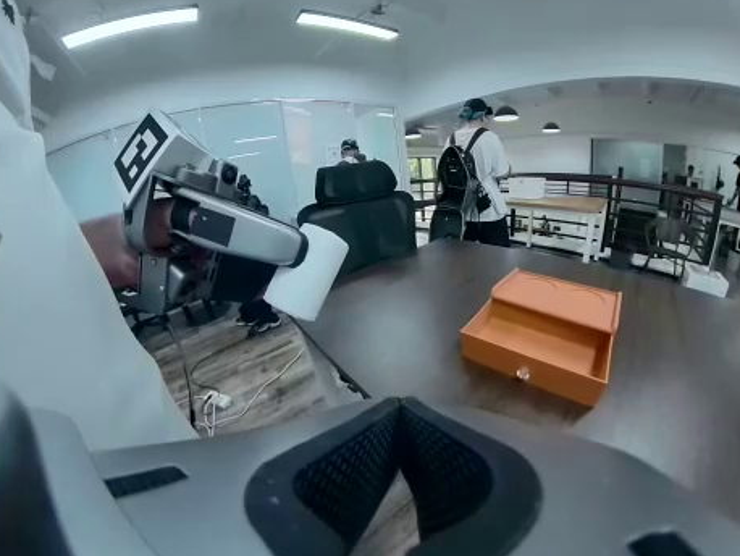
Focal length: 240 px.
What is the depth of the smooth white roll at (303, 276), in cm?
16.3
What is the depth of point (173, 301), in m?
0.159
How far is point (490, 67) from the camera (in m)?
2.699
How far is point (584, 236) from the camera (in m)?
2.801
